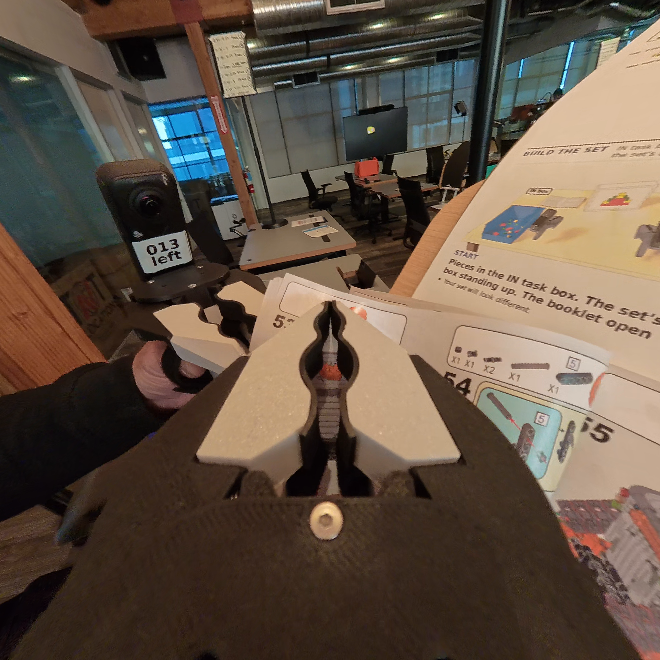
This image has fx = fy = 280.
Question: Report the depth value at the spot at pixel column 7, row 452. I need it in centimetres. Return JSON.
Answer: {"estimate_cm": 24.2}

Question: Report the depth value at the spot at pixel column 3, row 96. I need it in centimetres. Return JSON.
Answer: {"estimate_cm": 214.2}

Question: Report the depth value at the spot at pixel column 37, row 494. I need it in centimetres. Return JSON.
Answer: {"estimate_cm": 26.1}

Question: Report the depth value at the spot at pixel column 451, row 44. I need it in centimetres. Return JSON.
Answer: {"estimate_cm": 493.5}

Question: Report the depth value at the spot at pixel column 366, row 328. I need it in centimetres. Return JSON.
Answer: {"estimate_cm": 11.0}

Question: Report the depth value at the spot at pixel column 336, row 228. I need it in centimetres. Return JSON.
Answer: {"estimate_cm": 212.9}

